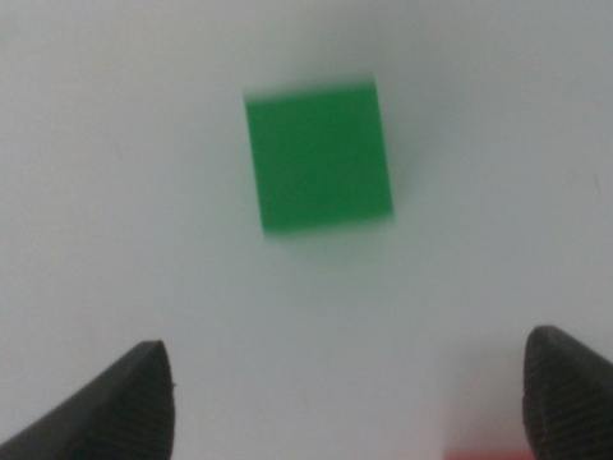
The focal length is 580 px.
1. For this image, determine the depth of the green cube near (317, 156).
Roughly 201 mm.
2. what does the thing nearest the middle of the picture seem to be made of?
it could be plastic or painted wood, but it's too blurry to be sure.
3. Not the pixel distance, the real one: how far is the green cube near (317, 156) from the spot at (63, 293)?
Roughly 139 mm.
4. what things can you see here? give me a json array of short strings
["green block", "two dark gripper fingertips", "red object at the bottom edge", "pale surface"]
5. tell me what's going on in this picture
a blurry view from a gripper shows a green block on a pale surface, with two dark fingertips at the lower corners and a bit of something red at the bottom edge.
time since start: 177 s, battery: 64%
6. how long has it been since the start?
177 seconds
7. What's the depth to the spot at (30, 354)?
Roughly 263 mm.
